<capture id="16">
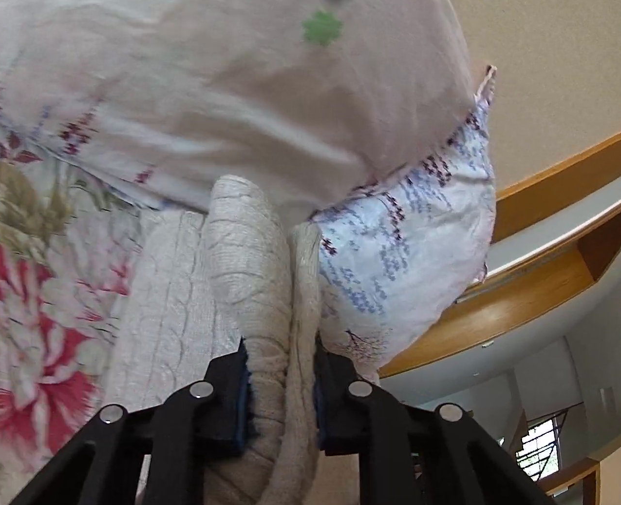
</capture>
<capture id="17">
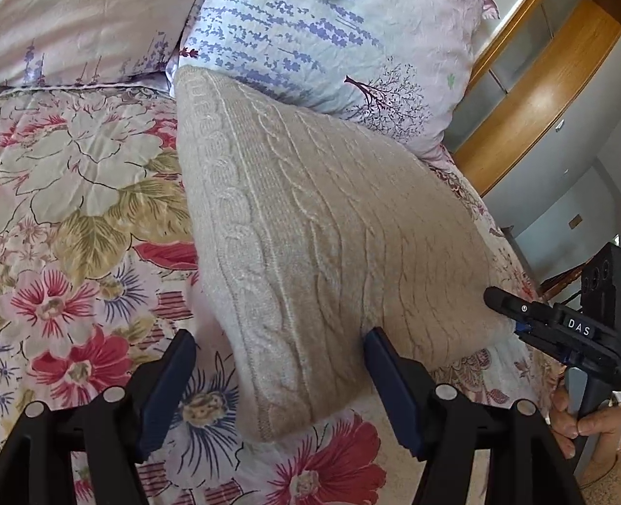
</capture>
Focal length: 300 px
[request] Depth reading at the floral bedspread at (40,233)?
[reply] 0.098 m
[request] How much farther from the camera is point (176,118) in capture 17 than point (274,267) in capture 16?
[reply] 0.084 m
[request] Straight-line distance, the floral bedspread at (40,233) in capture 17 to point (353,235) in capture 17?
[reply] 0.151 m
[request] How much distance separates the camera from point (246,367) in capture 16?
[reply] 0.092 m
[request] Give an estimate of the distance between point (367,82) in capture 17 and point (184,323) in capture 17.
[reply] 0.280 m
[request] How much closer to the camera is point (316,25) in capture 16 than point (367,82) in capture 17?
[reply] 0.143 m
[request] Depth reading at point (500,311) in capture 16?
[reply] 1.500 m
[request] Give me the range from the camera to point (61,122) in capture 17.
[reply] 0.138 m
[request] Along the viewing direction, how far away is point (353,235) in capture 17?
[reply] 0.136 m
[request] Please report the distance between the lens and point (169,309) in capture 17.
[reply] 0.120 m
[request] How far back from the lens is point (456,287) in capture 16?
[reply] 0.491 m
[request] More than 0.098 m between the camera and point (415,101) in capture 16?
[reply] yes
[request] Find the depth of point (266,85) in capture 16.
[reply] 0.148 m
